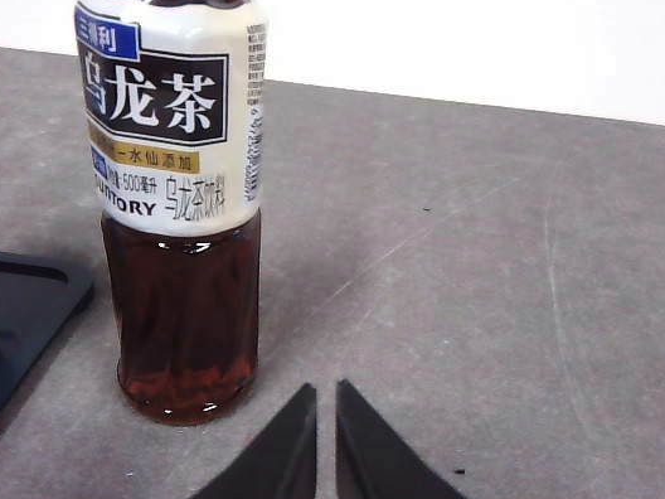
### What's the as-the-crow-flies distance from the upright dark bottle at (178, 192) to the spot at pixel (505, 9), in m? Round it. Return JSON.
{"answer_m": 0.56}

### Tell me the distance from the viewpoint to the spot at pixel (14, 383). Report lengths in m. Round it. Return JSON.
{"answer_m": 0.25}

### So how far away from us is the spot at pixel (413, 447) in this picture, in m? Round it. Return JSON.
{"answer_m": 0.25}

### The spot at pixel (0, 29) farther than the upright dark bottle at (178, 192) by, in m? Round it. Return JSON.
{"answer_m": 0.48}

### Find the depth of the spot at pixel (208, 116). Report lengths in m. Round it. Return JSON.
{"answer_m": 0.18}

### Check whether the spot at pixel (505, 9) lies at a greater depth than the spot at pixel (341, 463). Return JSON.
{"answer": true}

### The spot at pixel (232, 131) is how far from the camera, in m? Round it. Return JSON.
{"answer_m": 0.18}

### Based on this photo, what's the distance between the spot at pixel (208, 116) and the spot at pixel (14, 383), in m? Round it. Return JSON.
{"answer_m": 0.16}

